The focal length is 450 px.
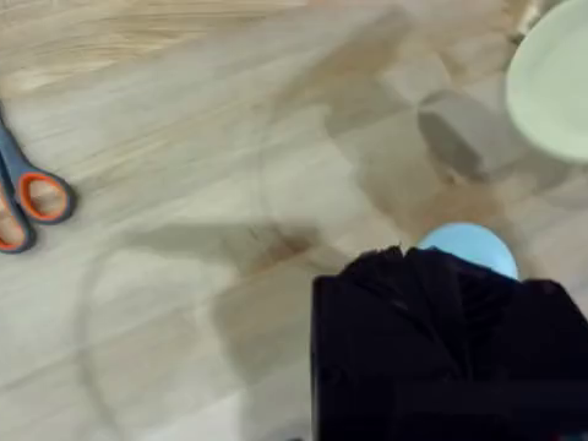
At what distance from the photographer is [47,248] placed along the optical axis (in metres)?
0.39

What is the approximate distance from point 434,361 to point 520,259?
0.37m

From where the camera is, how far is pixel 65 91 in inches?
15.87

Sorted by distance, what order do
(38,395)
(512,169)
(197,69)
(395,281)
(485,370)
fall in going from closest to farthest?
1. (485,370)
2. (395,281)
3. (38,395)
4. (197,69)
5. (512,169)

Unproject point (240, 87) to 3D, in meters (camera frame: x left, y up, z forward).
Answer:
(0.051, 0.127, 0.429)

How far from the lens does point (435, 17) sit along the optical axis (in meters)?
0.47

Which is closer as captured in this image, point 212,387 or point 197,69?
point 212,387

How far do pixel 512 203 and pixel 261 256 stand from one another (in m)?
0.27

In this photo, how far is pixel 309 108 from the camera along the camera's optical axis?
0.44m

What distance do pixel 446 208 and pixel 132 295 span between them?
310 millimetres

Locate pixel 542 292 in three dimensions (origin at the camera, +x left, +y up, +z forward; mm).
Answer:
(-89, -26, 159)

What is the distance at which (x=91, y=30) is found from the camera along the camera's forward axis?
41.3cm

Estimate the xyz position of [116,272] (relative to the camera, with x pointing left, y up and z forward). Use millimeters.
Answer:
(155, -46, 393)

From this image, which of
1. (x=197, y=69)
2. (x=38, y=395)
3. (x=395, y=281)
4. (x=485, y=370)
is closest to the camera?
(x=485, y=370)

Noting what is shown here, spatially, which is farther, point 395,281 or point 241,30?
point 241,30

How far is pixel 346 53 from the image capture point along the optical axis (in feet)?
1.48

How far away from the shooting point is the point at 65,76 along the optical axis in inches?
15.92

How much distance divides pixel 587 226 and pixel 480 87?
0.612 ft

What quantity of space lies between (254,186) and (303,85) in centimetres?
11.3

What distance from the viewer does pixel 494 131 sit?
466 mm

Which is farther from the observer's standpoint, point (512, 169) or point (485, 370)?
point (512, 169)

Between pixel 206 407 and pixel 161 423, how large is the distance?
0.130ft

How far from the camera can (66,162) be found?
0.40 metres
